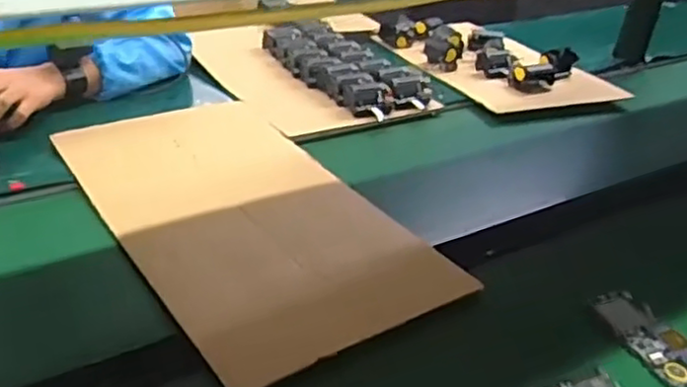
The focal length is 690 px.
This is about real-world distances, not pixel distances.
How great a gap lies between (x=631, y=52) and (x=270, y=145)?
0.864 m

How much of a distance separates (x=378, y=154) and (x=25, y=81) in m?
0.511

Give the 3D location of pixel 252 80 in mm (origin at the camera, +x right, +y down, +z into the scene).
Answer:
(-157, -194, 1164)

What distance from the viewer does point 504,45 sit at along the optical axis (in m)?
1.368

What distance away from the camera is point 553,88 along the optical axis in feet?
4.148

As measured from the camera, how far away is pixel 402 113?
1.101 m

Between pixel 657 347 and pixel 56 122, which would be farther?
pixel 56 122

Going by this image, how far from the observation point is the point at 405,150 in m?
1.067

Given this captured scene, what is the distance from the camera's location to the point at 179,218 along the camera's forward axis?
31.15 inches

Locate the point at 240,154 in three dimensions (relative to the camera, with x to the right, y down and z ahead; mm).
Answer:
(-141, -54, 932)

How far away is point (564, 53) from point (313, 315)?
86.9cm

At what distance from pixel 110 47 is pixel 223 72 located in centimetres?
20.8

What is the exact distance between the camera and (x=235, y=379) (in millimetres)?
586

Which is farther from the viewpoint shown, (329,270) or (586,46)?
(586,46)

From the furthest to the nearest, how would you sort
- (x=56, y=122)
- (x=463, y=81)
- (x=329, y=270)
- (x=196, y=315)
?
1. (x=463, y=81)
2. (x=56, y=122)
3. (x=329, y=270)
4. (x=196, y=315)

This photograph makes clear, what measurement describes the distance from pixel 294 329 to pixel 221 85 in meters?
0.593

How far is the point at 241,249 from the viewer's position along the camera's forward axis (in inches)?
29.61

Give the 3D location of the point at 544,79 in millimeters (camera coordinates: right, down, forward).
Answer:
(365, -209, 1266)

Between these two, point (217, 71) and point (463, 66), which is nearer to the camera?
point (217, 71)

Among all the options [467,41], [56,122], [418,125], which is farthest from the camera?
[467,41]

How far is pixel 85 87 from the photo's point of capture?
101.6cm

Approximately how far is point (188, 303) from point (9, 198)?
0.288 meters

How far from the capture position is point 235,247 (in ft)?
2.475
